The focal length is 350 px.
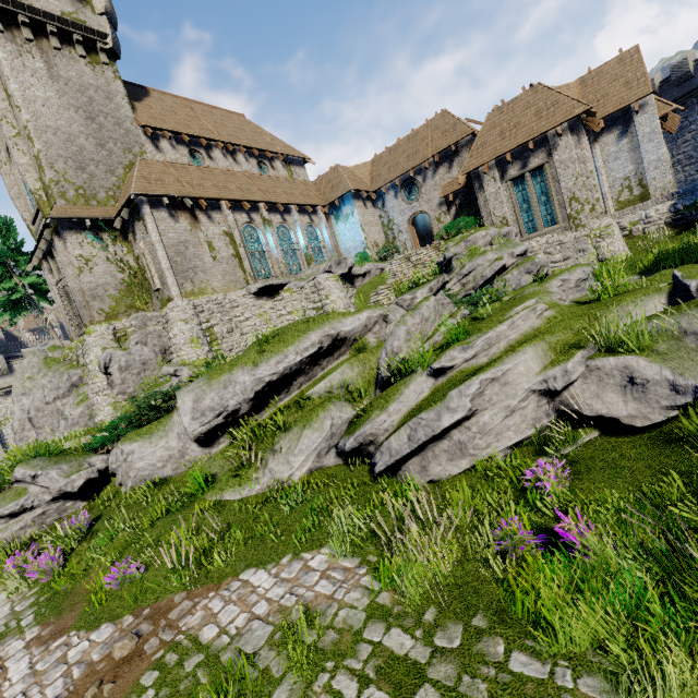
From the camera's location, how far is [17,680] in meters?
5.22

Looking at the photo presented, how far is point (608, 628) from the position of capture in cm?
340

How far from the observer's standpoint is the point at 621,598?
3.40 metres

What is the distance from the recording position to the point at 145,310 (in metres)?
20.5

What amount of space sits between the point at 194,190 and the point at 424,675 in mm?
23779

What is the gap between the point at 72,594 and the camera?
7.00 meters

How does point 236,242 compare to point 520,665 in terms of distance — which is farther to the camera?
point 236,242

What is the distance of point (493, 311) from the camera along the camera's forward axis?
8625mm

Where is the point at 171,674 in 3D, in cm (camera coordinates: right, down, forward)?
(-227, 416, 446)

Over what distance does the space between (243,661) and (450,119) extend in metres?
30.8

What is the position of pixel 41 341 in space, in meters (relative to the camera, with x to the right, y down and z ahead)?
(-63.01, -1.45, 71.62)

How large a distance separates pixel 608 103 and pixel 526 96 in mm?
4361

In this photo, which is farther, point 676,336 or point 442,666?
point 676,336

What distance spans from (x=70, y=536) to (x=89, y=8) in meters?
28.9

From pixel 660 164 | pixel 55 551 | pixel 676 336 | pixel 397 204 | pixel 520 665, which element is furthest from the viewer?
pixel 397 204

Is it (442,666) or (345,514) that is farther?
(345,514)

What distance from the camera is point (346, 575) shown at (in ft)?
17.1

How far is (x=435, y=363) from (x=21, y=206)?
87.3ft

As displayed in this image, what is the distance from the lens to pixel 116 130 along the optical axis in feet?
69.4

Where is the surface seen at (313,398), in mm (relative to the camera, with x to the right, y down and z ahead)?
(-1001, 1401, 9852)

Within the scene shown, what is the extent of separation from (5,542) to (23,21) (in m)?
25.3

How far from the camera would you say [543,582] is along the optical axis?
3.85 m

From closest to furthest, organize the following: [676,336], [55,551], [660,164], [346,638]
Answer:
[346,638] → [676,336] → [55,551] → [660,164]
